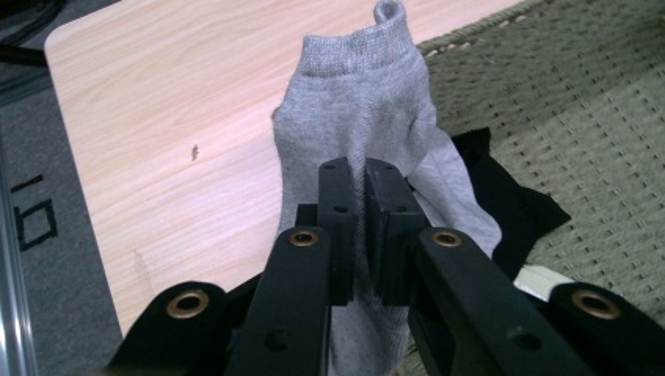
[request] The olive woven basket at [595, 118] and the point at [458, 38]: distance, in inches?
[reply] 7.5
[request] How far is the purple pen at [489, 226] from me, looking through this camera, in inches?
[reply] Not visible
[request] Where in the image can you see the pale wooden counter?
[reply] [173, 118]
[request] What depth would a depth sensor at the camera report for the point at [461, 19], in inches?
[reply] 13.9
